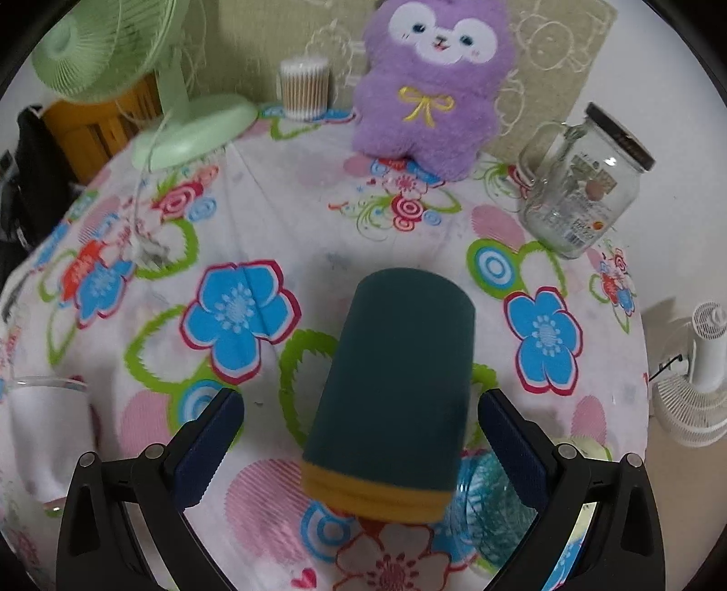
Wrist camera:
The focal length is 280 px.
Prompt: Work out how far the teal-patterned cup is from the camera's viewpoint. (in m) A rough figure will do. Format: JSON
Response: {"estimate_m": 0.12}

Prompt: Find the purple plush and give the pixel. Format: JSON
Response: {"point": [432, 77]}

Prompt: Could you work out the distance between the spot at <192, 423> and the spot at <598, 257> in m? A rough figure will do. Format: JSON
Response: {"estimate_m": 0.38}

